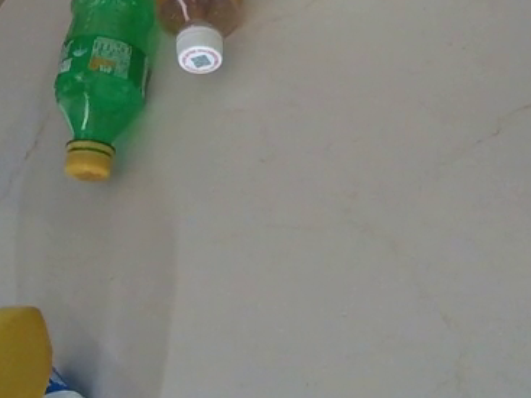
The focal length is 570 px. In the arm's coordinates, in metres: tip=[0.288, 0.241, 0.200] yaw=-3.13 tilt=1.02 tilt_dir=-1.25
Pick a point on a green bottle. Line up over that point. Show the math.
Green bottle: at (110, 44)
Going straight down, the gripper lands at: (516, 394)
Gap right in the picture ≈ -0.235 m
Gap up in the picture ≈ 0.226 m
Picture right, in the arm's axes = (cos(yaw), sin(yaw)) = (cos(-3.13), sin(-3.13)) = (-1.000, -0.012)
Picture up, in the arm's axes = (-sin(yaw), cos(yaw)) = (0.012, -1.000)
Move = gap right × picture right + gap up × picture up = -0.235 × (-1.000, -0.012) + 0.226 × (0.012, -1.000) = (0.238, -0.223) m
Target = tip + move = (0.288, 0.241) + (0.238, -0.223) = (0.526, 0.018) m
Distance to move = √(0.238² + (-0.223)²) = 0.326 m
Lined up before moving (within 0.02 m)? 0.326 ≥ 0.02, so no
